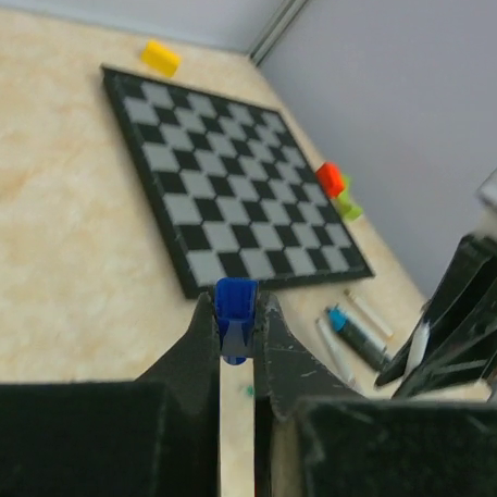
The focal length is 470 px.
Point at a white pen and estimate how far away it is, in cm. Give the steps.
Pixel: (355, 297)
Endpoints: (345, 289), (393, 336)
Apparent span = √((393 − 345)² + (336 − 289)²) = 67 px
True span ≈ 8.9 cm
Depth = focal length × true span ÷ apparent span = 470 × 8.9 ÷ 67 = 62.4 cm
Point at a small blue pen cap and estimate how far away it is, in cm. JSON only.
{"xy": [236, 290], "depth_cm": 13.2}
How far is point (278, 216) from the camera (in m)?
0.59
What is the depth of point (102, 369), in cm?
36.6
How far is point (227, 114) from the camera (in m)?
0.67
